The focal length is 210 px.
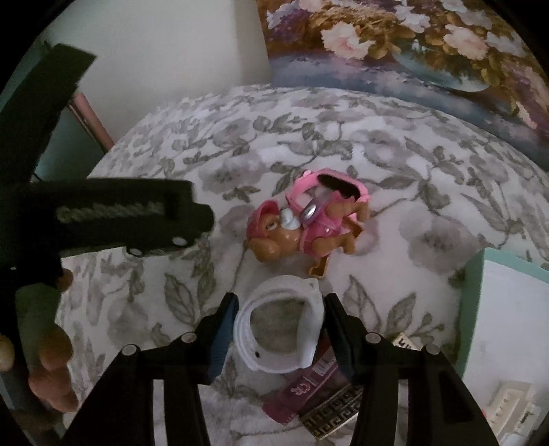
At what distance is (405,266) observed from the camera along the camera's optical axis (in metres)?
0.132

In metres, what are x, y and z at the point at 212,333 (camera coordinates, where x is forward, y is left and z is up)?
(0.078, 0.027, -0.038)

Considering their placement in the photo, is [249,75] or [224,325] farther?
[249,75]

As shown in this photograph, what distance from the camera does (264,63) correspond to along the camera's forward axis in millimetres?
355

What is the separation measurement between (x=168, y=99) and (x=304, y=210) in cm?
73.8

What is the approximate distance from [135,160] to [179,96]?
1.161 ft

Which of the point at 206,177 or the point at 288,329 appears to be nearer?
the point at 288,329

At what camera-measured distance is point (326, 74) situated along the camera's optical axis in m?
0.274

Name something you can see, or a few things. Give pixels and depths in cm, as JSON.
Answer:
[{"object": "maroon packet", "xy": [308, 384], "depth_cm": 10.3}]

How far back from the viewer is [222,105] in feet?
1.129

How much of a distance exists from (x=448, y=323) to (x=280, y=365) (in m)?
0.119

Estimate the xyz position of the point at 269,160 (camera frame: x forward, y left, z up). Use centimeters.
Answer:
(21.3, 0.9, 8.6)

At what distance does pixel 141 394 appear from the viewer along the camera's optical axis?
4.6cm

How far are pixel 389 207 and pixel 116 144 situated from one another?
735 mm

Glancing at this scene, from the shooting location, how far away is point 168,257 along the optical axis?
0.608 feet

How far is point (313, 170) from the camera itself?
0.640 ft

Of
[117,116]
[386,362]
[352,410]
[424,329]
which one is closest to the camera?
[386,362]

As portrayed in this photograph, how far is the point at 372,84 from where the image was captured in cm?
25.1
